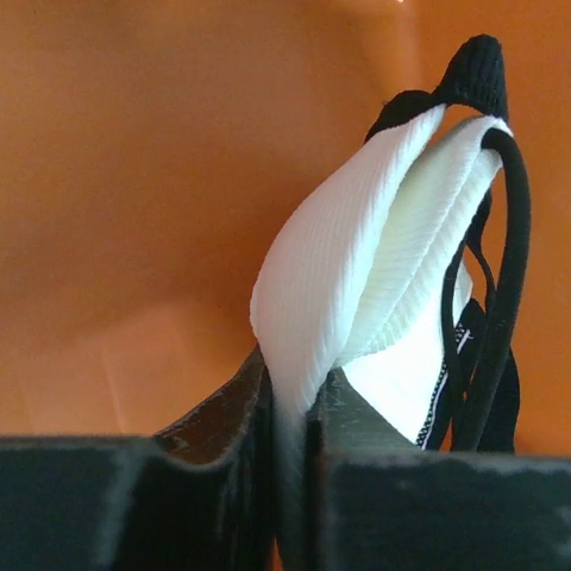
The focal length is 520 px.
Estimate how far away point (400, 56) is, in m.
0.225
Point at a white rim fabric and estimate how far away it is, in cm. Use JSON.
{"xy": [349, 284], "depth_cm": 10.9}
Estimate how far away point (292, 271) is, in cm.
11.5
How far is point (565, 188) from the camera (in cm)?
20.3
